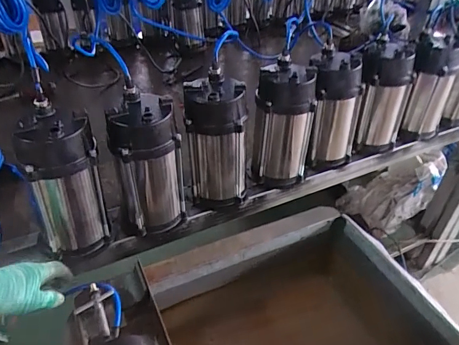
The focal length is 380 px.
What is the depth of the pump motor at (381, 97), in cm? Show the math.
Endpoints: (390, 41), (379, 151)
Real size ≈ 27.1 cm
Apparent size = √((390 - 379)² + (151 - 41)²) = 111 px
Distance from the camera = focal length · real size / apparent size = 380 · 27.1 / 111 = 92.8 cm
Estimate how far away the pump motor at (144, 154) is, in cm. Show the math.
Endpoints: (138, 90), (148, 233)
Real size ≈ 26.8 cm
Apparent size = √((148 - 138)² + (233 - 90)²) = 143 px
Distance from the camera = focal length · real size / apparent size = 380 · 26.8 / 143 = 71.2 cm
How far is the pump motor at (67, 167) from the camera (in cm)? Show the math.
Endpoints: (36, 99), (85, 253)
Real size ≈ 28.3 cm
Apparent size = √((85 - 36)² + (253 - 99)²) = 162 px
Distance from the camera = focal length · real size / apparent size = 380 · 28.3 / 162 = 66.4 cm
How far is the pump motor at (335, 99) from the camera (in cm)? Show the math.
Endpoints: (332, 43), (330, 168)
Real size ≈ 29.5 cm
Apparent size = √((332 - 330)² + (168 - 43)²) = 125 px
Distance from the camera = focal length · real size / apparent size = 380 · 29.5 / 125 = 89.7 cm
